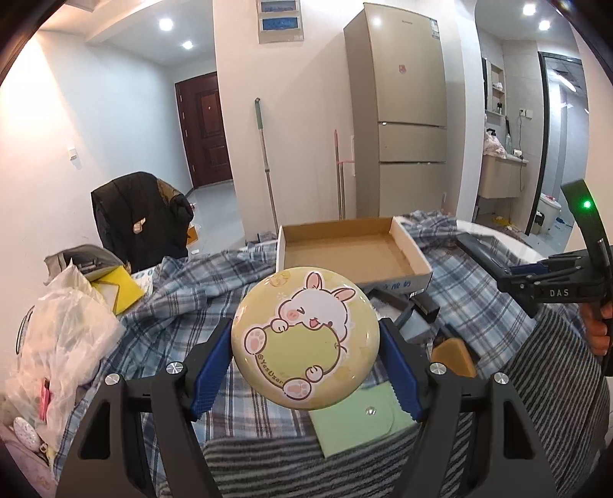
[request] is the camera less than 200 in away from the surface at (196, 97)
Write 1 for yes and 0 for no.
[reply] 1
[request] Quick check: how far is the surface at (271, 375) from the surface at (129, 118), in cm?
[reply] I'd say 312.0 cm.
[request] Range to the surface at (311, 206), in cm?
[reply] The depth is 185.7 cm.
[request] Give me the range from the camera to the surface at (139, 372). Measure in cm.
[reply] 23.9 cm, roughly.
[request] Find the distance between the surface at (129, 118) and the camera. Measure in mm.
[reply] 1776 mm.
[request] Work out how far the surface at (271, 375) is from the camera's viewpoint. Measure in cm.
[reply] Maybe 9.0 cm.
